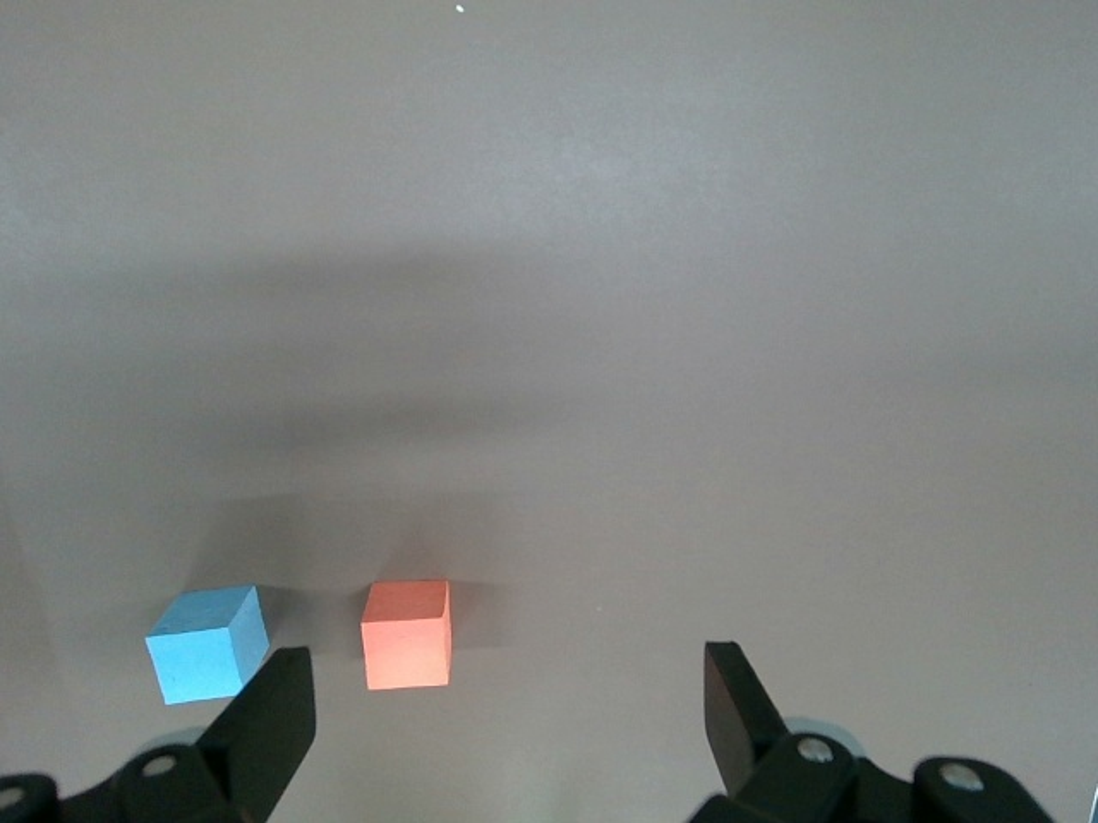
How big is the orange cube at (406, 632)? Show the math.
Physical size ~ 8.0 cm
Endpoints: (404, 582), (409, 688)
Apparent size = sqrt((409 - 404)**2 + (688 - 582)**2) = 106 px
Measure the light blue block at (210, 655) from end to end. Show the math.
Physical size ~ 8.5 cm
Endpoints: (198, 590), (218, 698)
Apparent size = sqrt((218 - 198)**2 + (698 - 590)**2) = 110 px
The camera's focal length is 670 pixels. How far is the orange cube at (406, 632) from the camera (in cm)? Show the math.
Depth = focal length * physical size / apparent size = 670 * 8.0 / 106 = 50.6 cm
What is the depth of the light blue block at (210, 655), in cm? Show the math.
Depth = focal length * physical size / apparent size = 670 * 8.5 / 110 = 51.8 cm
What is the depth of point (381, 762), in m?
0.60
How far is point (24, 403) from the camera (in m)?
0.48
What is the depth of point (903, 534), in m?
0.58
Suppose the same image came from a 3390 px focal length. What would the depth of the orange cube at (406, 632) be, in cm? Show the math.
Depth = focal length * physical size / apparent size = 3390 * 8.0 / 106 = 255.8 cm
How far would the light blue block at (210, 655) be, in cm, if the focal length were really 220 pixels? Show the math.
Depth = focal length * physical size / apparent size = 220 * 8.5 / 110 = 17.0 cm
